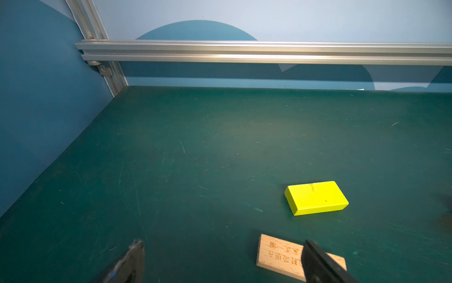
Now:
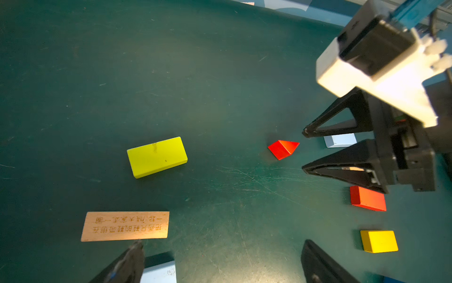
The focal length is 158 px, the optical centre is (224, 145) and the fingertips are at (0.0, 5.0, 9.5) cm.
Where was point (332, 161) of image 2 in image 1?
out of view
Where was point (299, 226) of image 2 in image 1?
out of view
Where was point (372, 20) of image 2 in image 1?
out of view
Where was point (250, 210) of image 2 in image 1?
out of view
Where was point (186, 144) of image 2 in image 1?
[342, 189]
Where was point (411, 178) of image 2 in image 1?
out of view
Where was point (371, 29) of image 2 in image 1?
out of view
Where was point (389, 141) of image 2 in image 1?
out of view
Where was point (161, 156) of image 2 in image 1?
[320, 196]
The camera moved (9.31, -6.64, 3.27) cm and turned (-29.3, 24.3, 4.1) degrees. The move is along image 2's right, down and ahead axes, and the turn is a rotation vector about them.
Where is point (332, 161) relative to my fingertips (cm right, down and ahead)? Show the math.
Match in image 1: out of view, so can't triangulate
Depth ≈ 16.1 cm
Right of the camera = (x - centre x) × depth / focal length = (332 - 224) × 16.1 / 158 = 11.0 cm
Down from the camera = (y - centre y) × depth / focal length = (161 - 145) × 16.1 / 158 = 1.6 cm
Offset = (right, down, depth) - fingertips = (11.0, 1.6, 16.1) - (0.0, 5.0, 9.5) = (11.0, -3.4, 6.6) cm
Would closing now pinch that exact spot? no
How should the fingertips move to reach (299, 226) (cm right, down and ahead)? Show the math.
Match in image 1: out of view, so can't triangulate
Depth ≈ 21.8 cm
Right of the camera ≈ 10.3 cm
Down from the camera ≈ 10.4 cm
Offset = (right, down, depth) - fingertips = (10.3, 10.4, 21.8) - (0.0, 5.0, 9.5) = (10.3, 5.4, 12.3) cm
Would closing now pinch that exact spot? no
